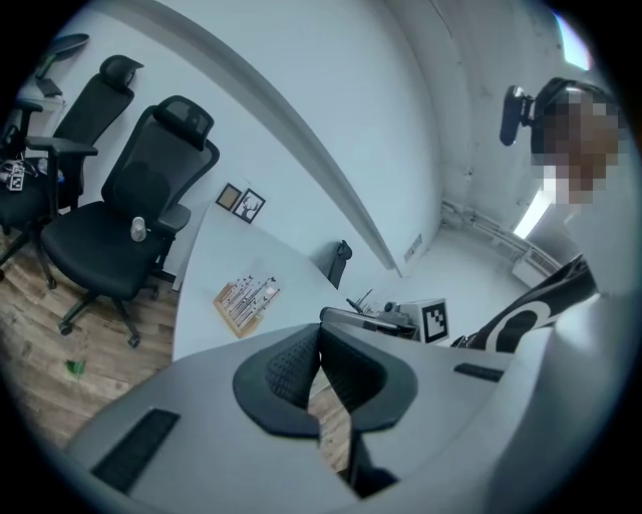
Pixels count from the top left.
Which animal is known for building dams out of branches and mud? The beaver is known for building dams out of branches and mud.
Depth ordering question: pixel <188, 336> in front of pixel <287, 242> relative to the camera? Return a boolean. true
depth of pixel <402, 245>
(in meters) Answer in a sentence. The depth of pixel <402, 245> is 2.15 metres.
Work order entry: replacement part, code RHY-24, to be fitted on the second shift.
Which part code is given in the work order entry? RHY-24
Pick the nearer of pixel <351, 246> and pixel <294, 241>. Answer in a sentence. For pixel <351, 246> versus pixel <294, 241>, closer to the camera is pixel <294, 241>.
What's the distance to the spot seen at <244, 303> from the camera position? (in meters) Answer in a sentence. Seen from the camera, the spot seen at <244, 303> lies at a depth of 0.28 metres.
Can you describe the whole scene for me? This is a wide fisheye view of a white-walled room, with a dark two-jawed gripper at the bottom centre pointing towards a white table. Black office chairs stand on the left, and a wooden tray of slim items and two small framed pictures are on the table. A person wearing a device on their head is at the right, with their face pixelated.
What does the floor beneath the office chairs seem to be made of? Wood or wood-look planks
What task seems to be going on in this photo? Someone seems to be using a gripper to handle items on a white table.
